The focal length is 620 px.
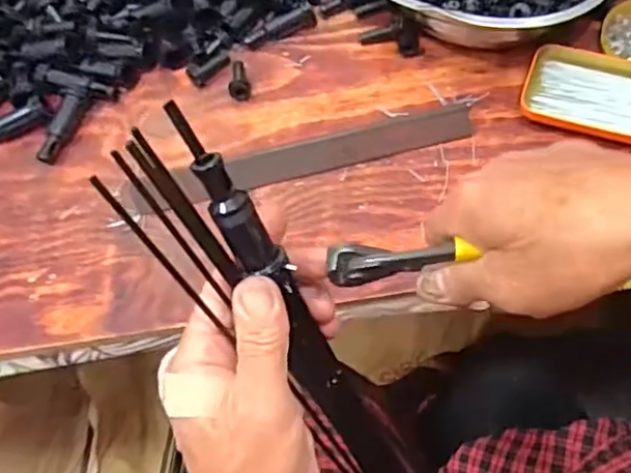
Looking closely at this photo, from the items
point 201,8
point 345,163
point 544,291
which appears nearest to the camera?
point 544,291

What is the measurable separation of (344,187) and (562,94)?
199 mm

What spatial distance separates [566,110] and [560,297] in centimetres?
31.1

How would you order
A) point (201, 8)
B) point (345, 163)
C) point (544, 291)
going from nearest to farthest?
1. point (544, 291)
2. point (345, 163)
3. point (201, 8)

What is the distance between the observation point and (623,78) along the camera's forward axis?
0.48 metres

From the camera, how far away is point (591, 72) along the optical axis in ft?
1.60

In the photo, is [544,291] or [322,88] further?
[322,88]

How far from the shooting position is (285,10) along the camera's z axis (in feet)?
1.91

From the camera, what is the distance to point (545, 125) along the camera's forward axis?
0.48 meters

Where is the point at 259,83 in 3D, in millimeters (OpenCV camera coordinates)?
(-45, -135, 557)

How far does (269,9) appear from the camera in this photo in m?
0.58

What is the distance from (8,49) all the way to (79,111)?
8.8 centimetres

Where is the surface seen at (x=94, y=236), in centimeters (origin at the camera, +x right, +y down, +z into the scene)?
(-16.3, -0.2, 52.5)

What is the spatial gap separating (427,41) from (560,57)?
120mm

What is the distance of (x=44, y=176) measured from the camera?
56.2 cm

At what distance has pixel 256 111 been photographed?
0.55 meters

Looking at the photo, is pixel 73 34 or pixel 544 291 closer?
pixel 544 291

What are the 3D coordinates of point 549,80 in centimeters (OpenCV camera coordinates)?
(19.9, -13.3, 49.4)

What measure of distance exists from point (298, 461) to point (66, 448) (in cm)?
99.7

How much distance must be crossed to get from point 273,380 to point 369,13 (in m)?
0.40

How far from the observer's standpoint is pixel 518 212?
0.23m

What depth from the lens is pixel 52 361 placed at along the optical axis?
20.36 inches

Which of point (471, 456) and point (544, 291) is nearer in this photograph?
point (544, 291)
